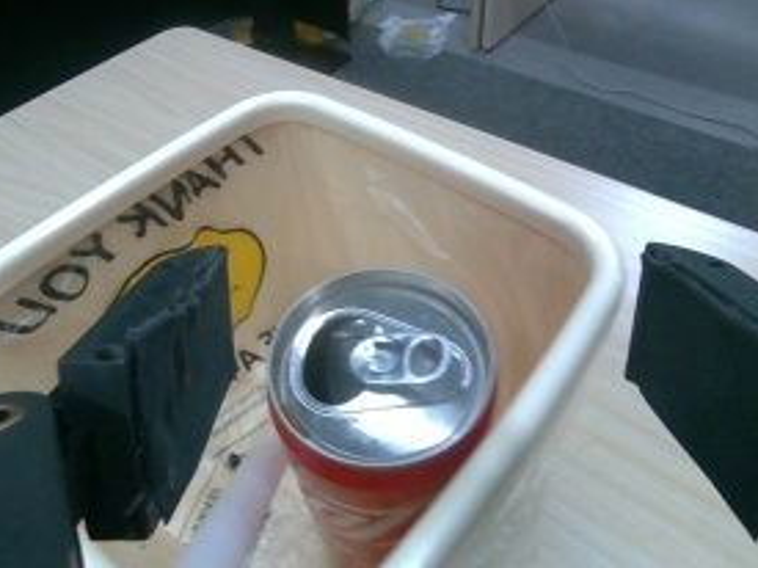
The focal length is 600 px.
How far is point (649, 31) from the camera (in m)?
1.775
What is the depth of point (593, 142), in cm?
143.5
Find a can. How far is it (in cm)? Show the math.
Pixel: (384, 354)
Endpoints: (287, 448), (494, 365)
Size in the image = √((494 - 287)² + (448 - 365)²) = 223 px
Physical size ≈ 5.2 cm
Depth = focal length · physical size / size in the image = 600 · 5.2 / 223 = 14.0 cm
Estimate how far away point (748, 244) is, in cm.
36.2
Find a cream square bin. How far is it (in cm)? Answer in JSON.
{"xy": [299, 183], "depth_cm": 25.8}
